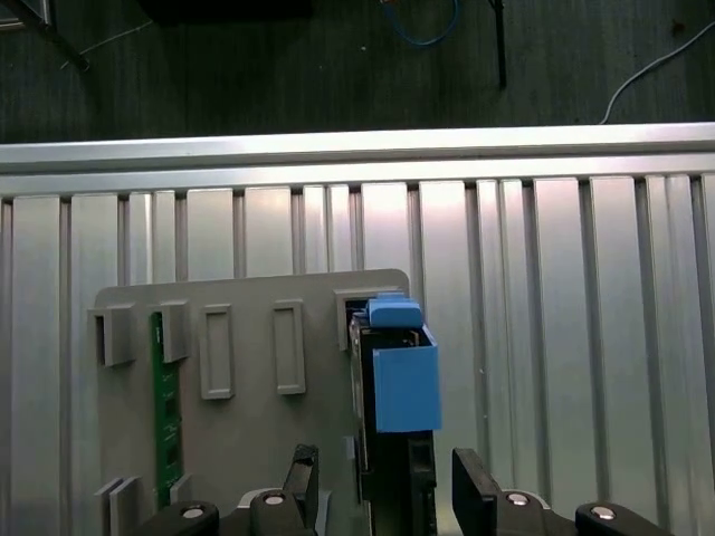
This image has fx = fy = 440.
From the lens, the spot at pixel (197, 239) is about 292 mm away.
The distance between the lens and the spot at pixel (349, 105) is 1140 mm.
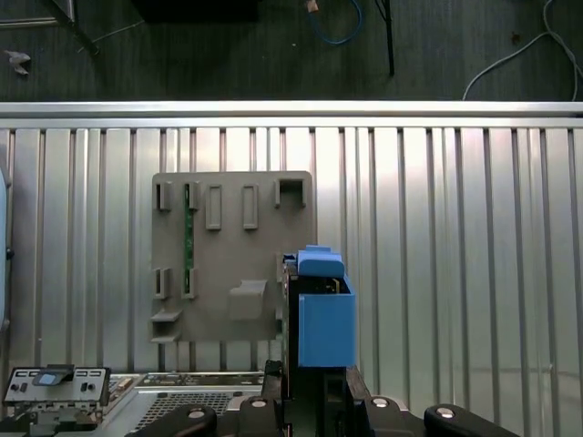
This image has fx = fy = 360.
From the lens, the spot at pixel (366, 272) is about 475 mm away.
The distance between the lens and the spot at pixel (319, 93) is 1302 mm.
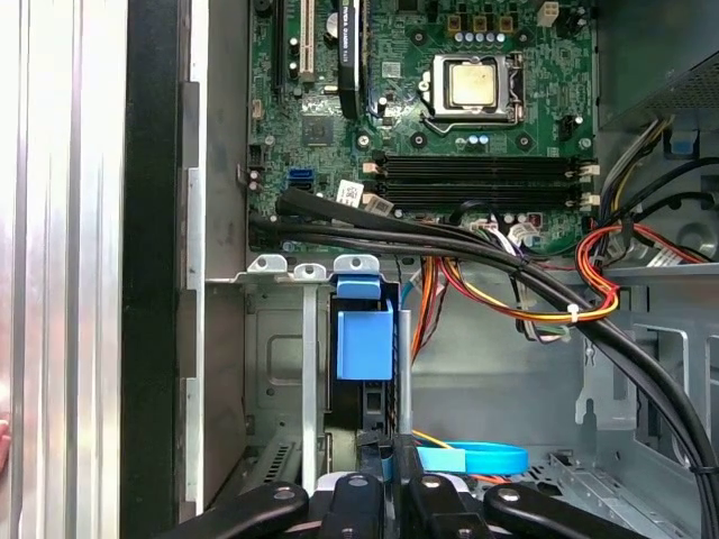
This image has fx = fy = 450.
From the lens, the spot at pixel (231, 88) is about 281 mm away.
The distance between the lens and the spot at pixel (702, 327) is 215 mm.
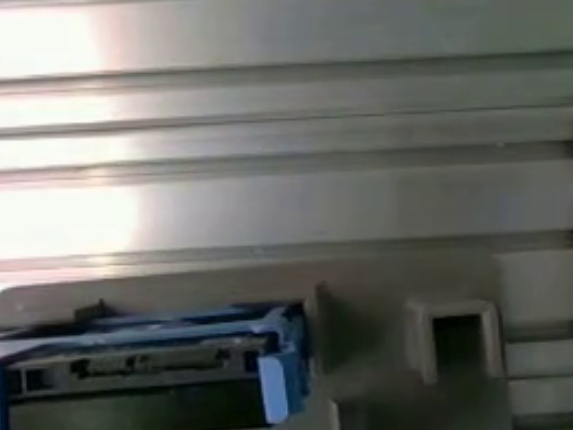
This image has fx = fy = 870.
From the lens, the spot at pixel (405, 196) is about 378 mm away.
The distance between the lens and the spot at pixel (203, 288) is 375 mm.
